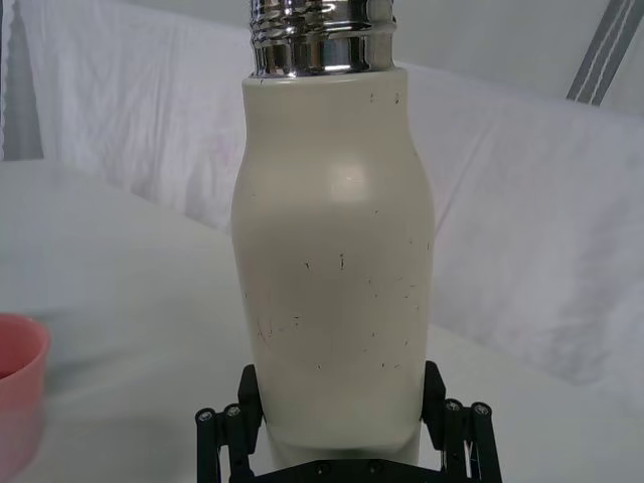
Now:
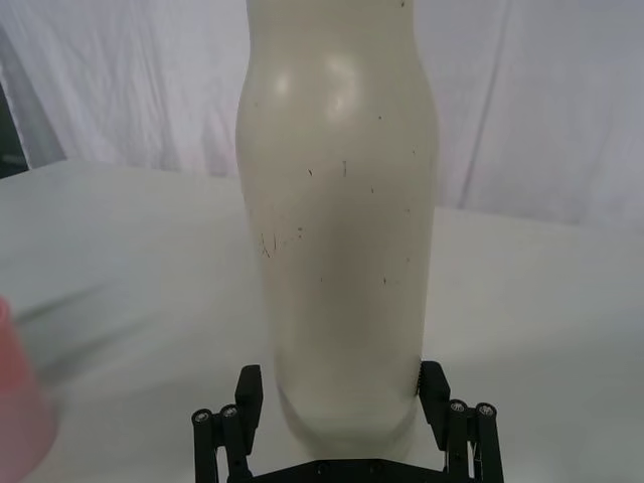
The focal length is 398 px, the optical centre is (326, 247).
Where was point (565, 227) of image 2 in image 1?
[471, 341]
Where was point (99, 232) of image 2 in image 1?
[80, 250]
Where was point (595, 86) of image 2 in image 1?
[511, 242]
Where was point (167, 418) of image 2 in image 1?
[142, 444]
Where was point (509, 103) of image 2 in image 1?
[451, 234]
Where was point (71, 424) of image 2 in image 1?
[58, 435]
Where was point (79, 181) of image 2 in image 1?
[60, 186]
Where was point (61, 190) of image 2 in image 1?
[41, 192]
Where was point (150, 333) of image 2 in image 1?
[128, 364]
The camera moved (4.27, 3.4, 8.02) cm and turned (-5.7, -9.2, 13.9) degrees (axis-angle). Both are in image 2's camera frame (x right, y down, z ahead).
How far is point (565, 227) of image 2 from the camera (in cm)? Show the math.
Match in image 1: (471, 341)
Lens distortion: small
Corrected for the turn = (471, 341) rotated by (5.7, 9.2, -13.9) degrees = (561, 258)
Disparity in y = 258 - 227 = 31 px
Pixels from centre = 258 - 247 = 11 px
Depth = (focal length * move down - pixels from centre * move ahead) / disparity = (398 * 3.4 - 11 * 8.02) / 31 = (1353.2 - 88.22) / 31 = 1264.98 / 31 = 40.8 cm
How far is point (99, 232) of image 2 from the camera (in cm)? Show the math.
Match in image 1: (80, 250)
Lens distortion: small
Corrected for the turn = (80, 250) rotated by (5.7, 9.2, -13.9) degrees = (164, 259)
Disparity in x = 164 - 99 = 65 px
Pixels from centre = 164 - 326 = -162 px
Depth = (focal length * move right - pixels from centre * move ahead) / disparity = (398 * 4.27 - (-162) * 8.02) / 65 = (1699.46 - (-1299.24)) / 65 = 2998.7 / 65 = 46.1 cm
